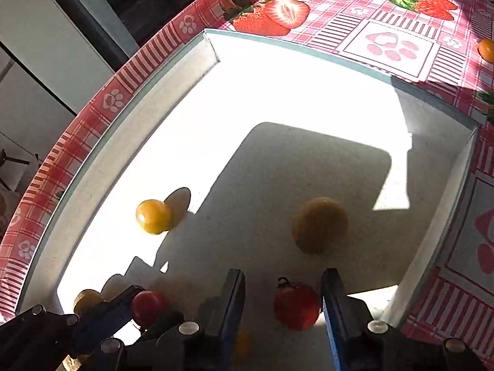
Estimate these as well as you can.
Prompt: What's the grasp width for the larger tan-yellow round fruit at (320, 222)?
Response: Close to 2.7 cm.

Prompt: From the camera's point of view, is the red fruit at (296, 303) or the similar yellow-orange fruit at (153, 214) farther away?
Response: The similar yellow-orange fruit is deeper.

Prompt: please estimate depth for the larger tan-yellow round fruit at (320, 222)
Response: Roughly 11.7 cm.

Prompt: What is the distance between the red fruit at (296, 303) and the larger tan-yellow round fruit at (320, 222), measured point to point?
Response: ~3.7 cm

